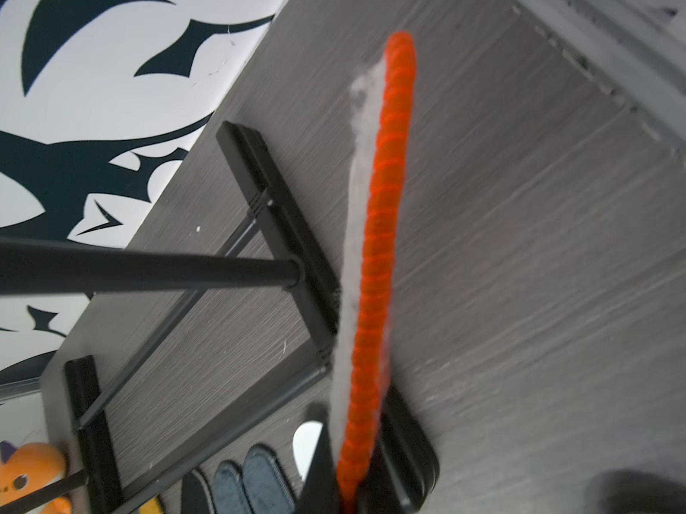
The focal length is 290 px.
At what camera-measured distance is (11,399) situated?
722 millimetres

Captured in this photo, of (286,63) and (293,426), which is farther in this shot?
(286,63)

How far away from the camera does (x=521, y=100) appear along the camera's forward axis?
0.20m

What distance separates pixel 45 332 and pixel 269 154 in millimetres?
676

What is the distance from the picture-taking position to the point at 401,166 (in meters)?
0.07

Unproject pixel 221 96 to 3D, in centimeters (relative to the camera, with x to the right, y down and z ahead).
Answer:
(-17.2, -21.2, 41.9)

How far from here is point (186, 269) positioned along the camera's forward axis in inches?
6.74

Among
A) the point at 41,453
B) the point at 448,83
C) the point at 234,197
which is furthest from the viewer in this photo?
the point at 41,453

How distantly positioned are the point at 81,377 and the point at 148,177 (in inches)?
14.94

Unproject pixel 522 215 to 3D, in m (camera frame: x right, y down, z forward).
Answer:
(0.128, -0.028, 0.202)

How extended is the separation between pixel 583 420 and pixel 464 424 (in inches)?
2.94

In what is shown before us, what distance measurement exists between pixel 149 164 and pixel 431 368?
18.68 inches

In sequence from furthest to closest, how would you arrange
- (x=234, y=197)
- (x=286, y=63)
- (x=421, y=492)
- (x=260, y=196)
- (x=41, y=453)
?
(x=41, y=453) → (x=234, y=197) → (x=286, y=63) → (x=260, y=196) → (x=421, y=492)

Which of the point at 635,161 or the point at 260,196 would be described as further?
the point at 260,196

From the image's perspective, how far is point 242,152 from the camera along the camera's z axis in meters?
0.31

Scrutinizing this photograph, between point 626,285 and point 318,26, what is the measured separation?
0.34 metres

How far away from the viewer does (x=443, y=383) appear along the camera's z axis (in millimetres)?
226

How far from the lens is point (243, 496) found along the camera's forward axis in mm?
336

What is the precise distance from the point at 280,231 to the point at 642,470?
0.962 ft

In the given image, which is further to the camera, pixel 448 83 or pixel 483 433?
pixel 448 83

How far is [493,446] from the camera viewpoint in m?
0.21

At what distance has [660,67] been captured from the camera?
0.18 metres

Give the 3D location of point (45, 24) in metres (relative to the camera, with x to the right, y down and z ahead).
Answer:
(-0.287, -0.210, 0.289)
